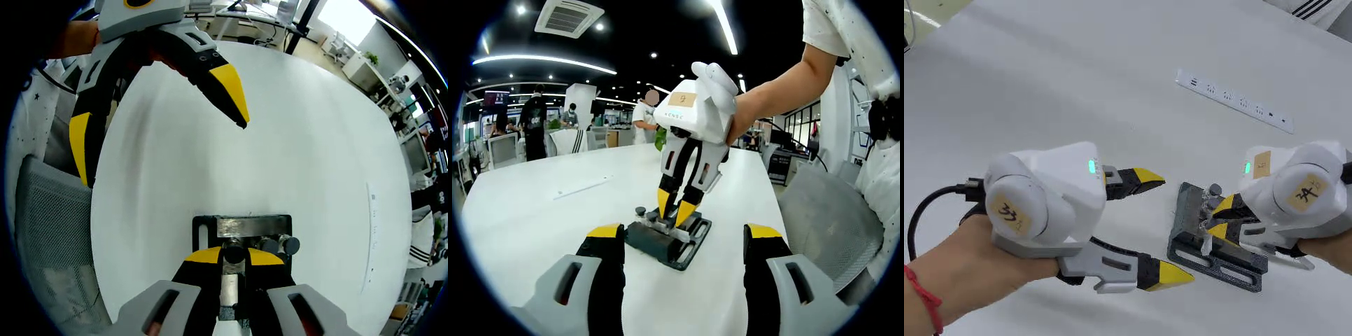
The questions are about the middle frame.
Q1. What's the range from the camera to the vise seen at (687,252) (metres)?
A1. About 0.225 metres

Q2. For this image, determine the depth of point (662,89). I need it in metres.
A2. About 5.393 metres

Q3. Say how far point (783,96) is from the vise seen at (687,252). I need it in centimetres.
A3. About 30.0 centimetres

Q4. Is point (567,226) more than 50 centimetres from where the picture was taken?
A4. No

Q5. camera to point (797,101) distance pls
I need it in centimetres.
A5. About 16.9 centimetres

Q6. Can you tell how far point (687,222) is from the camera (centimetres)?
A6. About 27.6 centimetres

